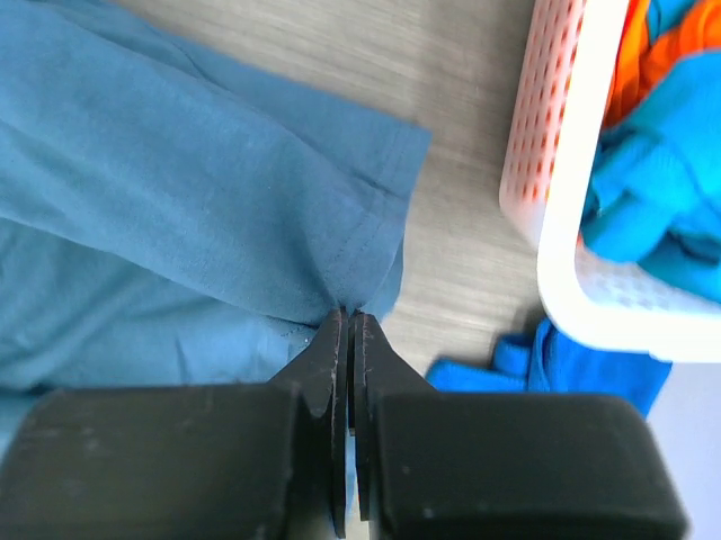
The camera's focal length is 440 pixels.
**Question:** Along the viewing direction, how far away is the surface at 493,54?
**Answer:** I'd estimate 23.4 cm.

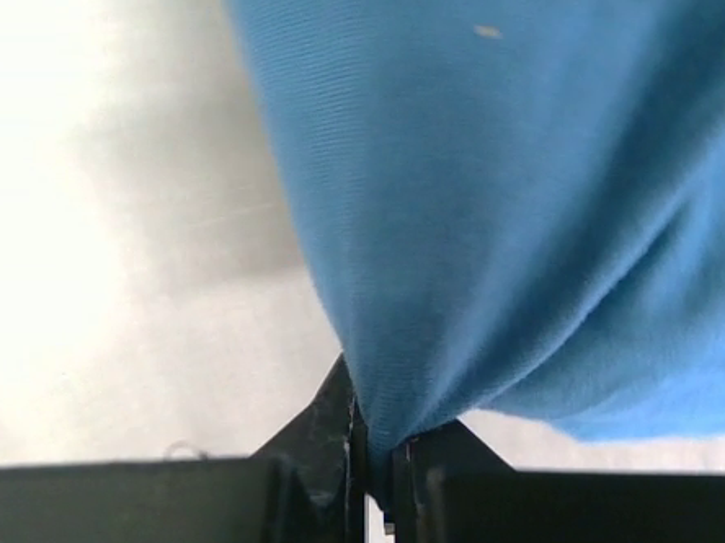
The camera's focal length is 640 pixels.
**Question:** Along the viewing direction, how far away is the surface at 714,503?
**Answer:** I'd estimate 3.2 cm.

